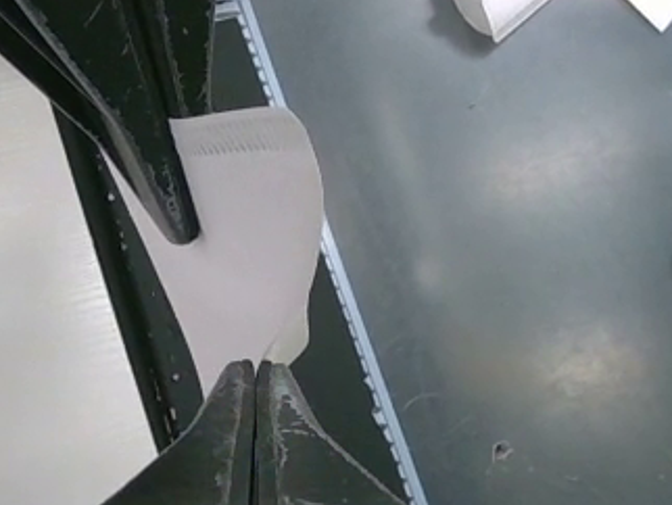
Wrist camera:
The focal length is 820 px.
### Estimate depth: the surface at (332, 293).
50.4 cm

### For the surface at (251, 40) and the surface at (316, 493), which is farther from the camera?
the surface at (251, 40)

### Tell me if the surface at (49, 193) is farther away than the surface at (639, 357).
no

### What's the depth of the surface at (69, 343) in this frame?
45.1 cm

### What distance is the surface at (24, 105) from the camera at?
48.7 cm

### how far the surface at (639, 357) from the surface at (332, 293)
21.4 cm

